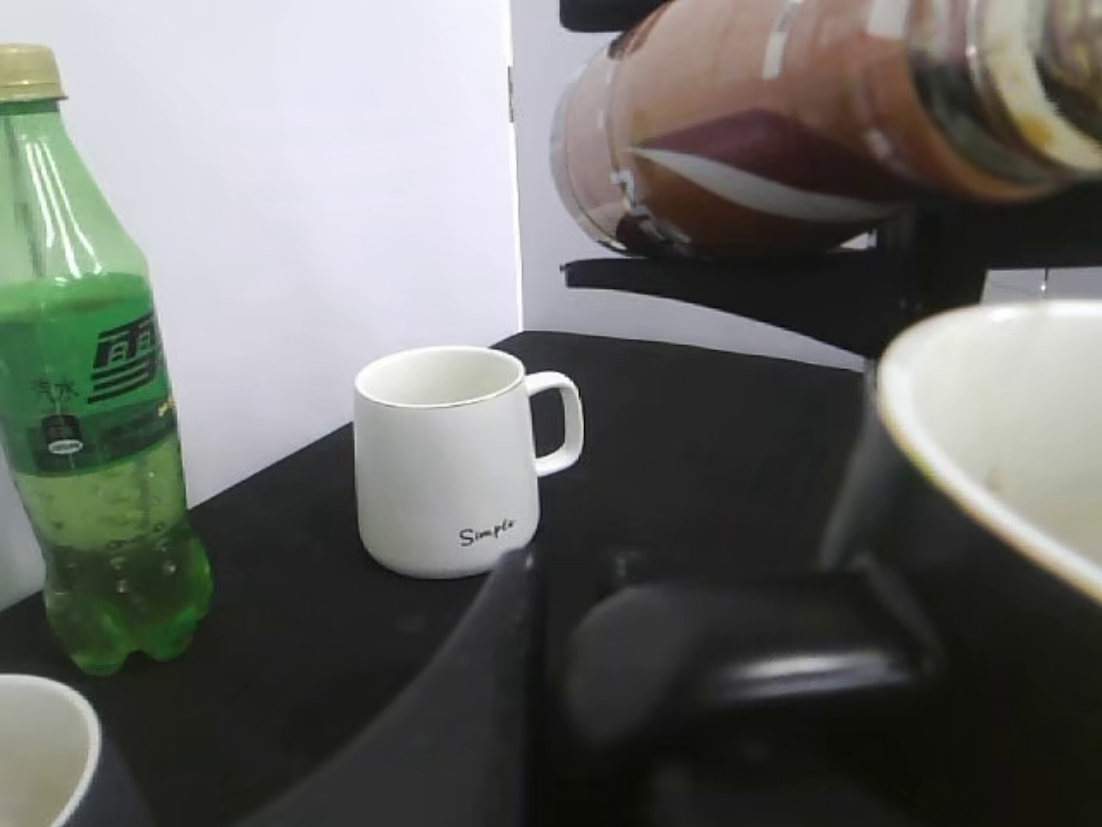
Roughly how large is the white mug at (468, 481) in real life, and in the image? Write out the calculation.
Real span ~ 12.0 cm
Edges: (468, 347), (468, 574)
Apparent span = 574 - 347 = 227 px
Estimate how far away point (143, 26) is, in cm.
41.7
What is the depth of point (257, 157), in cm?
49.0
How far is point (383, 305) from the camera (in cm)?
61.0
